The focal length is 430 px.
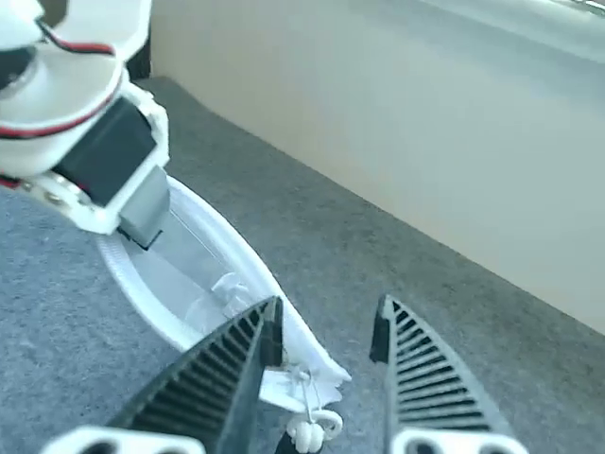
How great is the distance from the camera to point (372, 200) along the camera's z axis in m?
0.576

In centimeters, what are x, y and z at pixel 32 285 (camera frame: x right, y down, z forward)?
(-23.3, 4.8, 35.4)

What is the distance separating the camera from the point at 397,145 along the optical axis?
0.520 m

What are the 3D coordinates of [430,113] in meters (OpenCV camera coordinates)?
(0.131, -0.128, 0.478)

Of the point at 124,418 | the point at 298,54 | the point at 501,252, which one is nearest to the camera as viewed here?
the point at 124,418

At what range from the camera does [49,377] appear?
29.6 centimetres

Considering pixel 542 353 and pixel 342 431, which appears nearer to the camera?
pixel 342 431

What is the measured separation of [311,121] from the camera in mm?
590

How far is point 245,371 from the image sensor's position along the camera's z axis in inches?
3.81

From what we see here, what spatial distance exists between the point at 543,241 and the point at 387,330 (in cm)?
41.4

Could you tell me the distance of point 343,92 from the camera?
539 millimetres

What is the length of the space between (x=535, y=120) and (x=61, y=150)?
0.415m

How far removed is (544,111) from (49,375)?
1.539 feet

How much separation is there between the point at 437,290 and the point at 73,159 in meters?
0.394

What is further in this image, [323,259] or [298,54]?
[298,54]

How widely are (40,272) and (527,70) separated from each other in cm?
47.3

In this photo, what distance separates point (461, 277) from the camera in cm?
48.6

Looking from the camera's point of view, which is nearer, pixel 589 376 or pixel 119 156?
pixel 119 156

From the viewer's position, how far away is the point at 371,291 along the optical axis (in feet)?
1.424

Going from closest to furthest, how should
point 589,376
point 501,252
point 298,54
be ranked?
1. point 589,376
2. point 501,252
3. point 298,54

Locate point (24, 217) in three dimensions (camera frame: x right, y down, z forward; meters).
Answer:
(-0.280, -0.010, 0.414)

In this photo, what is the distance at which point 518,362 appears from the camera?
0.401 metres

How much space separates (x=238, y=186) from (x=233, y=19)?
0.255 metres
